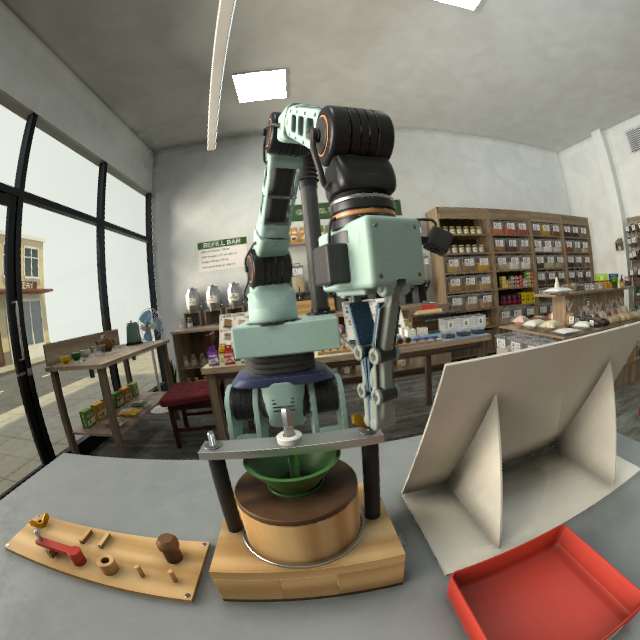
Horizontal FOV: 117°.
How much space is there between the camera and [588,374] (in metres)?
0.353

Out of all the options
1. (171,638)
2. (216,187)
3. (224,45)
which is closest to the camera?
(171,638)

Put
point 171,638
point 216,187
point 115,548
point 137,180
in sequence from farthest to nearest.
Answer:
point 216,187 → point 137,180 → point 115,548 → point 171,638

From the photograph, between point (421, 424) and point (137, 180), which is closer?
point (421, 424)

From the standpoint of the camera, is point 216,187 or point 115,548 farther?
point 216,187

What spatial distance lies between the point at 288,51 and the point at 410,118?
2234 mm

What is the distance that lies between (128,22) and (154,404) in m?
3.398

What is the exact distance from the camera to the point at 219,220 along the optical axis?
4.030m

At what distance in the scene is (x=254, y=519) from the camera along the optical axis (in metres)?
0.272

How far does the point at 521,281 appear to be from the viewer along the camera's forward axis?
4.065 meters

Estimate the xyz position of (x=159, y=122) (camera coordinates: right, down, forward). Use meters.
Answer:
(-2.062, -2.538, 3.111)

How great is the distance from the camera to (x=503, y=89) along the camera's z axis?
276.1cm

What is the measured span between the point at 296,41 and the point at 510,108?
10.310 feet

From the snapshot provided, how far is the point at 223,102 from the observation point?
3.030 metres

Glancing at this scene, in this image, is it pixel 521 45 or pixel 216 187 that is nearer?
pixel 521 45

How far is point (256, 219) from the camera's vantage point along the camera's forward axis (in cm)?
407.0

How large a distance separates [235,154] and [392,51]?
2.577 metres

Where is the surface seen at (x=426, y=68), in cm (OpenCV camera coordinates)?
(119.2, -281.6, 258.2)

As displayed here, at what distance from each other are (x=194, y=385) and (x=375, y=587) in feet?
8.547

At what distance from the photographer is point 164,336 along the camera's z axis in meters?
4.093

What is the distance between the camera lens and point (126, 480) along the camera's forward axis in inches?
20.56

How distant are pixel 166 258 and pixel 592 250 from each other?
23.418ft

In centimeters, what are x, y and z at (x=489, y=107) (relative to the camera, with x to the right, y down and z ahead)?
(238.7, -299.2, 325.9)
